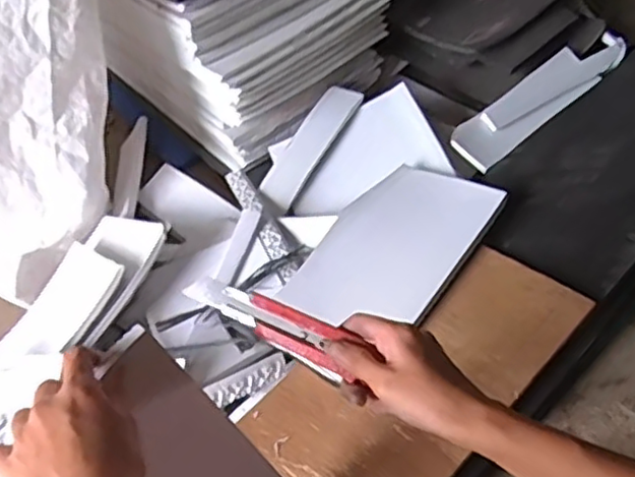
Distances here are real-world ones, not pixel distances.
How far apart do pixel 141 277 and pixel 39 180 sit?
21.8 cm

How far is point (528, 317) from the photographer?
28.57 inches

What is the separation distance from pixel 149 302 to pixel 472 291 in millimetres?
393

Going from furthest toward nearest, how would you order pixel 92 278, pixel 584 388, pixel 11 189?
1. pixel 11 189
2. pixel 92 278
3. pixel 584 388

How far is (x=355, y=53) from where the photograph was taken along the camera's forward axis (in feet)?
3.487

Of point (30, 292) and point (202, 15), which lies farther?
point (30, 292)

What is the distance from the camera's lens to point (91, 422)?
0.381 metres

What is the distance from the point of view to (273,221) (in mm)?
904

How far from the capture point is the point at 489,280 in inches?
30.21

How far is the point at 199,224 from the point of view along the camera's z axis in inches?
38.71

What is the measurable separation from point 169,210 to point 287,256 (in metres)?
0.267

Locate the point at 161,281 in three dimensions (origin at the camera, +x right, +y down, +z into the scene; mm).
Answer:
(-188, 57, 863)

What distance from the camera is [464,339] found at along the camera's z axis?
2.404ft

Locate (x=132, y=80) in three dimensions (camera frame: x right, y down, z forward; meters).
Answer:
(-0.304, -0.261, 1.236)

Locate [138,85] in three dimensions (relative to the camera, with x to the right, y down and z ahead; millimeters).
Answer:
(-290, -250, 1219)

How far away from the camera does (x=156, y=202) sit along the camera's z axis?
105.9cm

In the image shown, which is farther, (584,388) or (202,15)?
(202,15)

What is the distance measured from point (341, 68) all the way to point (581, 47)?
1.318ft

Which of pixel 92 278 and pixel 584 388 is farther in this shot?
pixel 92 278

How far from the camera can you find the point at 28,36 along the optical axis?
83.0 centimetres

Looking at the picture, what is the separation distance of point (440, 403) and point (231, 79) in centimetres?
64.5

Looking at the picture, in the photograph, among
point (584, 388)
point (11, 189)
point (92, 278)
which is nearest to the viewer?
point (584, 388)

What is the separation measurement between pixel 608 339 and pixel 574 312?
123mm
